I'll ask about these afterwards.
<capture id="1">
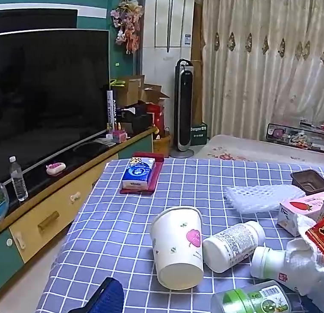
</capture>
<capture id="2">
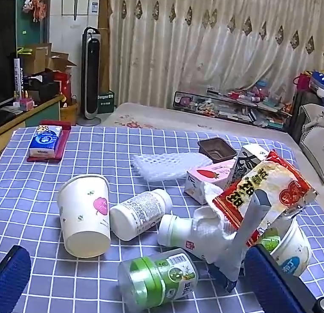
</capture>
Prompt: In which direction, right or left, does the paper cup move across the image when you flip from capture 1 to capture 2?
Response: left

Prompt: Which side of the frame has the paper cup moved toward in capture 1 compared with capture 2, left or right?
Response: right

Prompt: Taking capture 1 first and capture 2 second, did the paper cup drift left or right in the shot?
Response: left

